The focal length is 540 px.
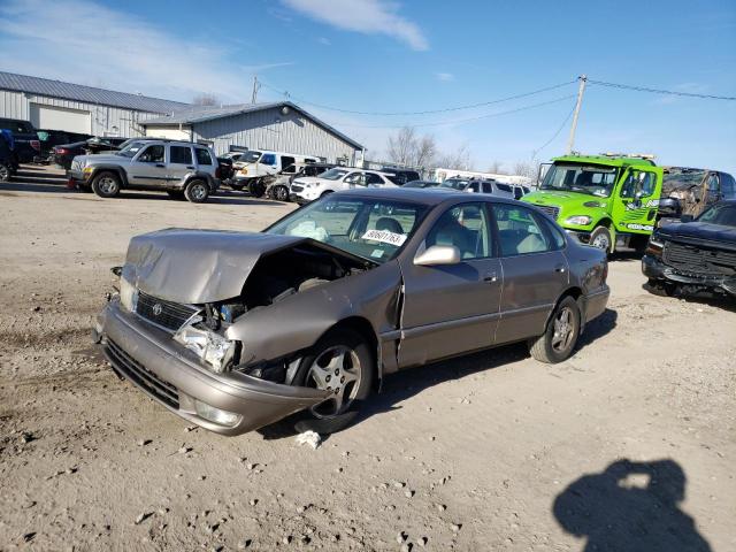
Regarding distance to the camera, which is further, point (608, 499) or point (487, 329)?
point (487, 329)

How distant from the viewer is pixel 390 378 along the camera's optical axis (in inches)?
181

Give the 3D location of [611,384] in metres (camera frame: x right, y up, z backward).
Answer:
(2.25, -1.00, -5.01)

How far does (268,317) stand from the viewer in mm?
3088

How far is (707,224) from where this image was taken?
371 inches

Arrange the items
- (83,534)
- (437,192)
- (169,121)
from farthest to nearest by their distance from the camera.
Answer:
(169,121)
(437,192)
(83,534)

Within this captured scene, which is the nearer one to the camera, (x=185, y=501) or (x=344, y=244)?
(x=185, y=501)

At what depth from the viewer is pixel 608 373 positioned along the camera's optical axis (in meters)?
5.30

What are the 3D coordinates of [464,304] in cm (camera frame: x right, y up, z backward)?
(75, -22, -424)

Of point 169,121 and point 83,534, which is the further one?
point 169,121

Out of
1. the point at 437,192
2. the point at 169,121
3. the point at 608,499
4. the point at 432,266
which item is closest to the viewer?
the point at 608,499

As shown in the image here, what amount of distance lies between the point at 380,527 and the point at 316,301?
1298 mm

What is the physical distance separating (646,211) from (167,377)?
41.3 feet

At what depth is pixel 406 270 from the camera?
3855 millimetres

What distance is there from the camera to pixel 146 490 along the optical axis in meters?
2.81

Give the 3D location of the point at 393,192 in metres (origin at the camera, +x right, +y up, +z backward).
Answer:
(0.23, 0.74, -4.78)

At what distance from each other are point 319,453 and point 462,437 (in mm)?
1038

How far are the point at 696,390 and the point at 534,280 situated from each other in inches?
73.8

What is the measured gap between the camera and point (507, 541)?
2.74 meters

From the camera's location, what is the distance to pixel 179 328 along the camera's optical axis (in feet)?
10.7

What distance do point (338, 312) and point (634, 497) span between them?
208cm

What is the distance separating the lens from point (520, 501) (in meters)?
3.07

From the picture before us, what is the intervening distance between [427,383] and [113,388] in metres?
2.42
